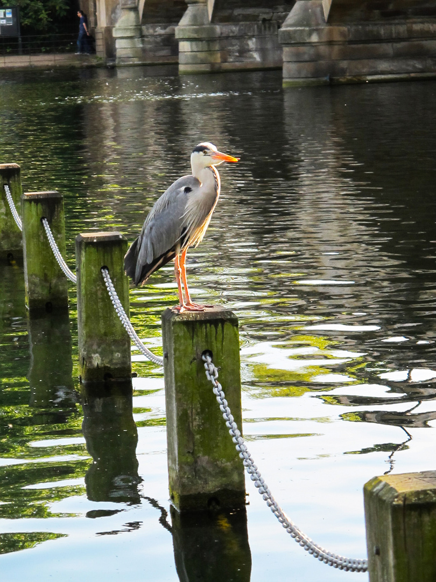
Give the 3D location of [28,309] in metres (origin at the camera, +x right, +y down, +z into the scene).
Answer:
(-1.41, 0.14, 17.45)

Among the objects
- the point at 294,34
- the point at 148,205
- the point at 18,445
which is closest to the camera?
the point at 18,445

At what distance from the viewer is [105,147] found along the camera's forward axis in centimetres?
4181

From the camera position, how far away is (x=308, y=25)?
2571 inches

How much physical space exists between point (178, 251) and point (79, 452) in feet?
3.62

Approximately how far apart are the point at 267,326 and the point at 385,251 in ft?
16.8

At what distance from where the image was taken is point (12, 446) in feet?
38.6

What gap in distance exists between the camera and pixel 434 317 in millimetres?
16125

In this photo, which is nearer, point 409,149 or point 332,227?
point 332,227

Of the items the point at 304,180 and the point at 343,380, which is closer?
the point at 343,380

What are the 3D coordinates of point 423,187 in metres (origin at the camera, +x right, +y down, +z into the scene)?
(2.48, -1.25, 28.39)

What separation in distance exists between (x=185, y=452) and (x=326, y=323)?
6.64 meters

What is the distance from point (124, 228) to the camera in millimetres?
24562

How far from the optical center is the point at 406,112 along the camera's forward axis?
4672 cm

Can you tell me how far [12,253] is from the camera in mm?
21641

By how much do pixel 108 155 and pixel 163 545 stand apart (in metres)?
30.3

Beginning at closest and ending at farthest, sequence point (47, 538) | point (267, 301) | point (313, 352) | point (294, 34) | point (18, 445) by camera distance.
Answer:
1. point (47, 538)
2. point (18, 445)
3. point (313, 352)
4. point (267, 301)
5. point (294, 34)

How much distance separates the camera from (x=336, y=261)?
20.5 metres

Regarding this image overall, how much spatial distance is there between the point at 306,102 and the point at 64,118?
18.9 ft

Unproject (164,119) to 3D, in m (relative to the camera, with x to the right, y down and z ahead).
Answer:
(-1.16, -3.75, 51.34)

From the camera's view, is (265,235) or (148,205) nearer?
(265,235)

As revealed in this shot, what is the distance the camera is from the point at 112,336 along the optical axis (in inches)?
524

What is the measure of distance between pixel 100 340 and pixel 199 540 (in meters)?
4.01
